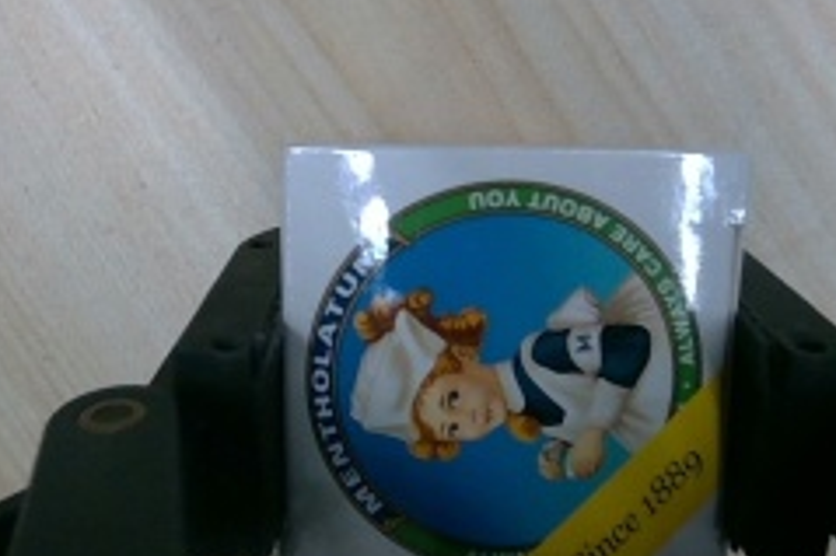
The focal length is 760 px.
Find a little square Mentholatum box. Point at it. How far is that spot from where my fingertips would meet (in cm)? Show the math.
Where the fingertips would meet: pixel (478, 281), depth ≈ 11.2 cm
Little square Mentholatum box: pixel (508, 278), depth ≈ 7.7 cm
Forward = object depth − fingertip depth = 7.7 − 11.2 = -3.5 cm
Right of the fingertips ≈ 0.0 cm
Down from the fingertips ≈ -0.2 cm
Straight-line distance = √(forward² + right² + down²) = √((-3.5)² + 0.0² + (-0.2)²) = 3.5 cm
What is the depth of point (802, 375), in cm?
7.1
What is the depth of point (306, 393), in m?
0.079
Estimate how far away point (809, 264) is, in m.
0.137
